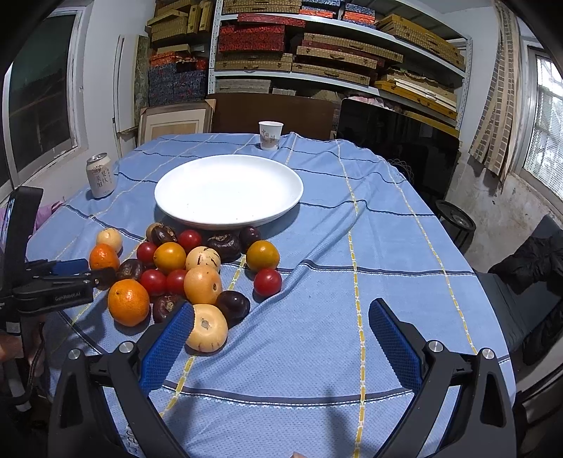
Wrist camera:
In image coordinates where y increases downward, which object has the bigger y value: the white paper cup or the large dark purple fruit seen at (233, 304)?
The large dark purple fruit.

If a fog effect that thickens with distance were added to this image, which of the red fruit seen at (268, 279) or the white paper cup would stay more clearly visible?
The red fruit.

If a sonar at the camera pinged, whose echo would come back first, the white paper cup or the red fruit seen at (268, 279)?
The red fruit.

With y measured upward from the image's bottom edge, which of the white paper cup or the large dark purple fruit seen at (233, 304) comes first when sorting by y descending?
The white paper cup.

